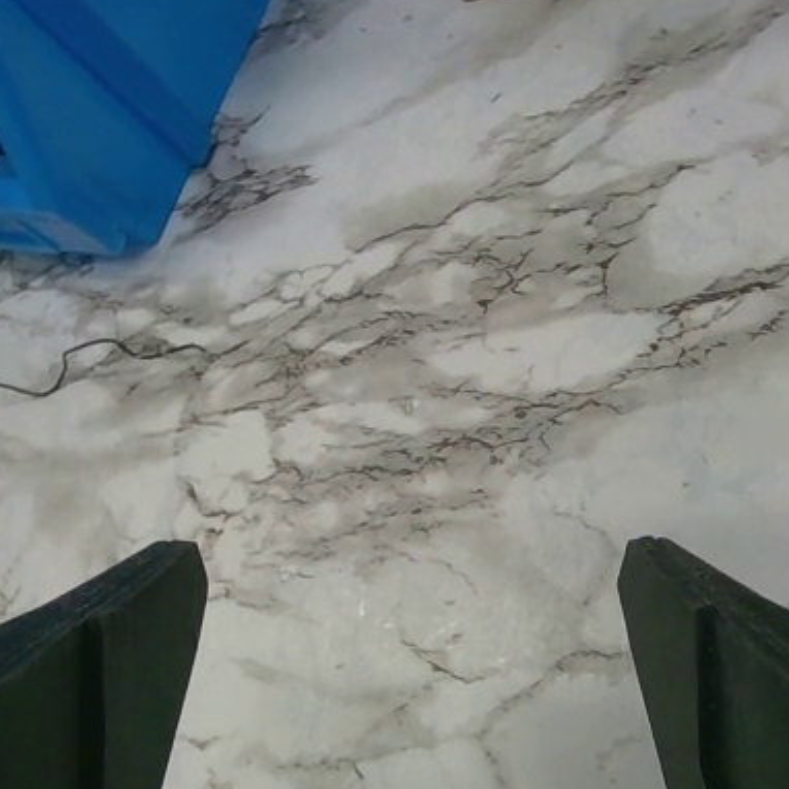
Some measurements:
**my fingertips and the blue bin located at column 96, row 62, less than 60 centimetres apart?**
Yes

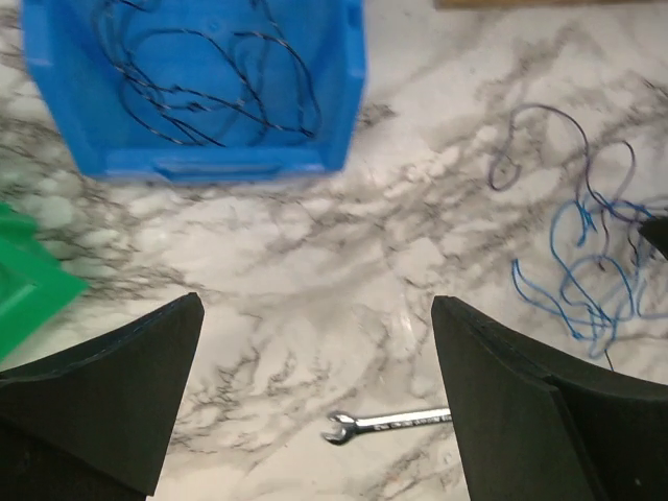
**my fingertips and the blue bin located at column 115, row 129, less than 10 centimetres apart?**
No

